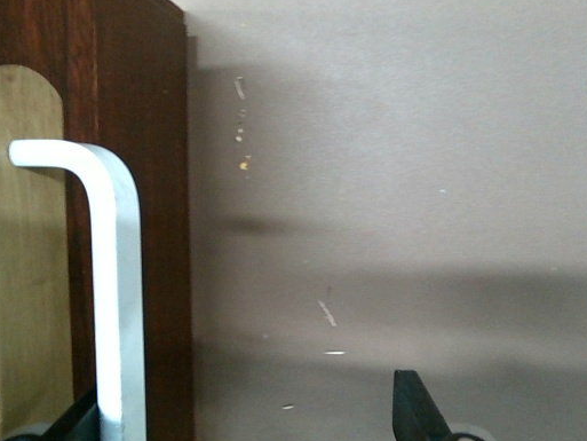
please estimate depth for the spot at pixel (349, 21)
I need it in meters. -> 0.244 m
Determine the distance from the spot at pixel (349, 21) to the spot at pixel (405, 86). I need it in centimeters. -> 4.8 cm
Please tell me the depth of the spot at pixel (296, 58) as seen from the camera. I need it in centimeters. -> 25.4 cm
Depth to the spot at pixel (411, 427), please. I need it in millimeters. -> 125 mm
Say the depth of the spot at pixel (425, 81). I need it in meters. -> 0.238 m
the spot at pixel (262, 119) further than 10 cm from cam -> yes
